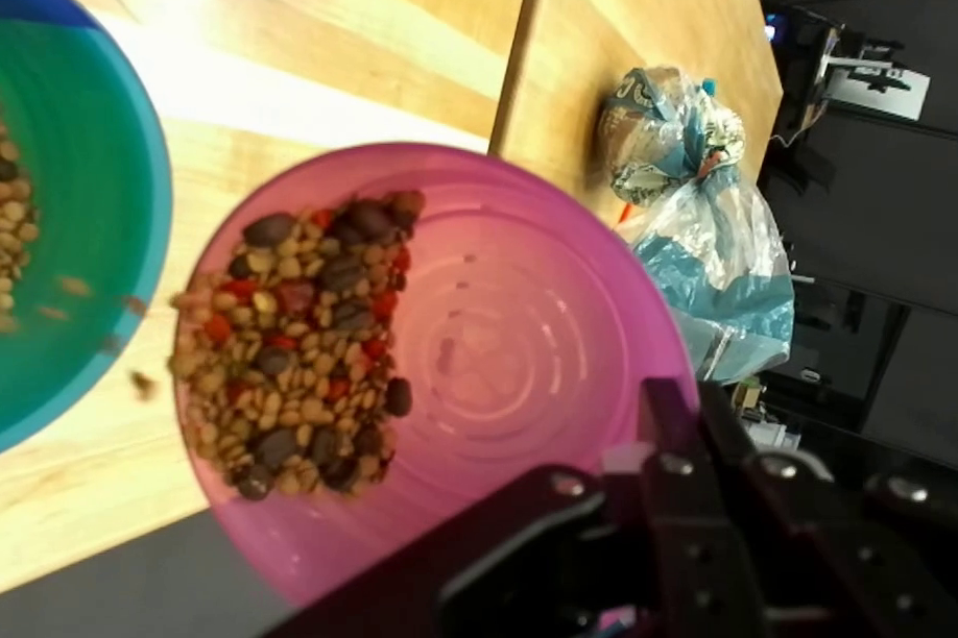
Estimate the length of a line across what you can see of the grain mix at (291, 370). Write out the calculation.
Real span ~ 6.6 cm
Opposite edges: (284, 494), (301, 213)
Span in pixels = sqrt((301 - 284)**2 + (494 - 213)**2) = 282 px
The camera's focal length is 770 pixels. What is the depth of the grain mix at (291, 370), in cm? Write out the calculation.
Distance from the camera = focal length * real span / span in pixels = 770 * 6.6 / 282 = 18.0 cm
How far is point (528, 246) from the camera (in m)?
0.184
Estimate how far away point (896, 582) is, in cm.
9.1
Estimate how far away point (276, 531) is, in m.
0.176
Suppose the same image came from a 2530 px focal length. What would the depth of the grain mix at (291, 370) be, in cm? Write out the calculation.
Distance from the camera = focal length * real span / span in pixels = 2530 * 6.6 / 282 = 59.2 cm
